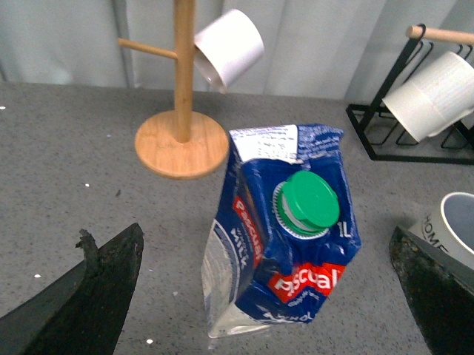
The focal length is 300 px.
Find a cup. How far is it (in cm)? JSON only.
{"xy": [229, 44], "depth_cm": 32.0}
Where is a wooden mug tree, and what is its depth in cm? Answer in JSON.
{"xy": [181, 143], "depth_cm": 41.0}
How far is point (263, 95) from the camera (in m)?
0.539
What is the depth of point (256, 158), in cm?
14.4
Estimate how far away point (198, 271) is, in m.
0.310
